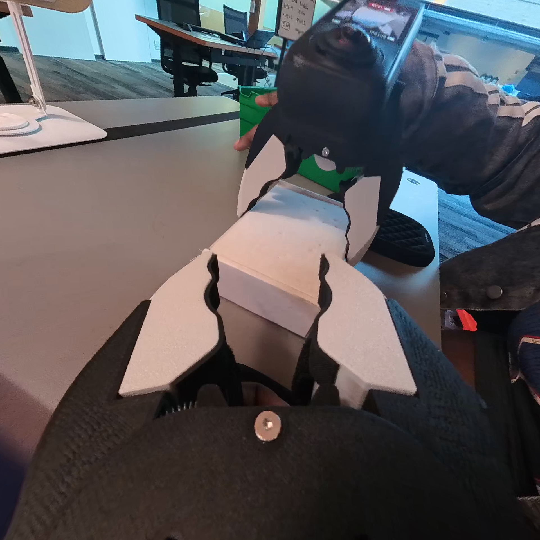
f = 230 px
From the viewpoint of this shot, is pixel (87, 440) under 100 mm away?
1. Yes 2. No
1
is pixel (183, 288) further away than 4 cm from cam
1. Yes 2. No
1
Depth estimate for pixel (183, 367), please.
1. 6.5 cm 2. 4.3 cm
1
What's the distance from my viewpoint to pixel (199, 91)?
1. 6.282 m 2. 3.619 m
2
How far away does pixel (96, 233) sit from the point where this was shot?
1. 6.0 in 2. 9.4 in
2
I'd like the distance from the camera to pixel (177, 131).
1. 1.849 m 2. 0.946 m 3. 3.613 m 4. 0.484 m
4
